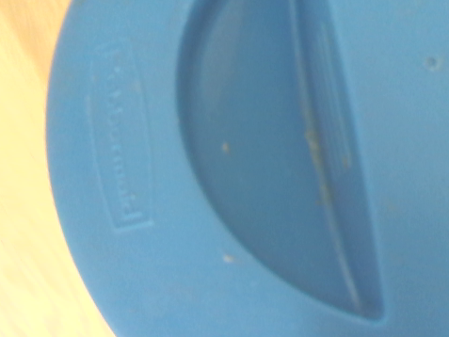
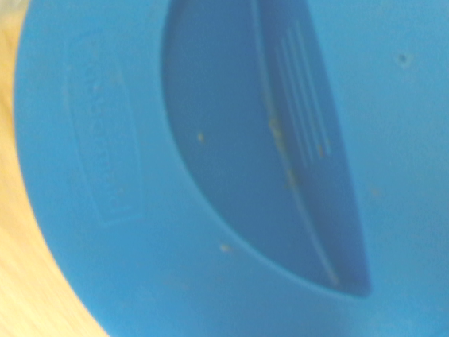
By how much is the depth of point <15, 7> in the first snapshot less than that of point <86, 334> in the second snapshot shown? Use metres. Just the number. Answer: 0.083
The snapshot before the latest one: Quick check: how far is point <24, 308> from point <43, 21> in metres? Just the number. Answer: 0.220
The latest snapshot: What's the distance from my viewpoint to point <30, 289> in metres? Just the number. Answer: 0.419
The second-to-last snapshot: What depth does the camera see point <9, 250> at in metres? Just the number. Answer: 0.426
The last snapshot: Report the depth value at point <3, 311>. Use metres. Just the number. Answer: 0.416
